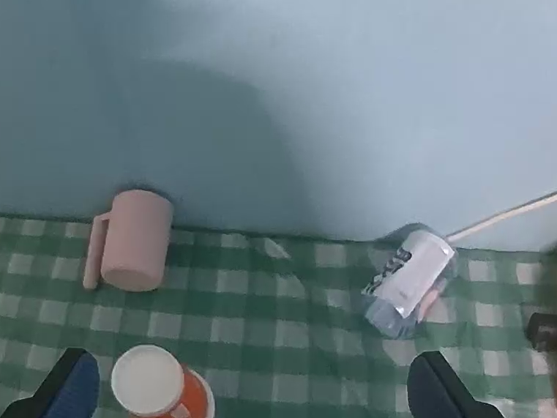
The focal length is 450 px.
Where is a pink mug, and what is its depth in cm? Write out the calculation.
Pixel: (129, 238)
Edges: (121, 289), (136, 190)
Apparent size = sqrt((136 - 121)**2 + (289 - 190)**2) = 100 px
Real size ~ 11.1 cm
Depth = focal length * real size / apparent size = 450 * 11.1 / 100 = 50.0 cm
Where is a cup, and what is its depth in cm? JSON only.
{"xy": [166, 400], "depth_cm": 33.5}
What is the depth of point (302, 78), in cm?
35.6
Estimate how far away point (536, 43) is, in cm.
28.3
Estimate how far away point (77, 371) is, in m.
0.10
